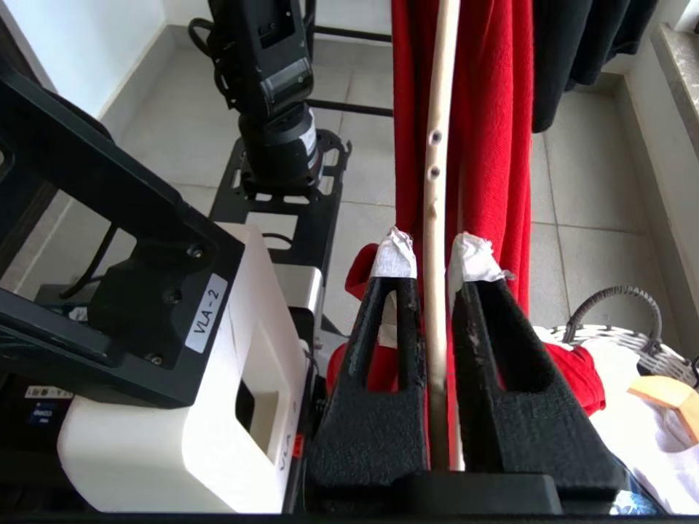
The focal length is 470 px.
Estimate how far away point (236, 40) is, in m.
0.43
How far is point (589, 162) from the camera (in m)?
1.37
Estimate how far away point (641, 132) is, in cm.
134.0
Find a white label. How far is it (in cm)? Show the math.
Position in the image: (202, 326)
Endpoints: (193, 349), (219, 276)
Apparent size = √((219 − 193)² + (349 − 276)²) = 77 px
Real size ≈ 3.9 cm
Distance = focal length × real size ÷ apparent size = 470 × 3.9 ÷ 77 = 23.8 cm
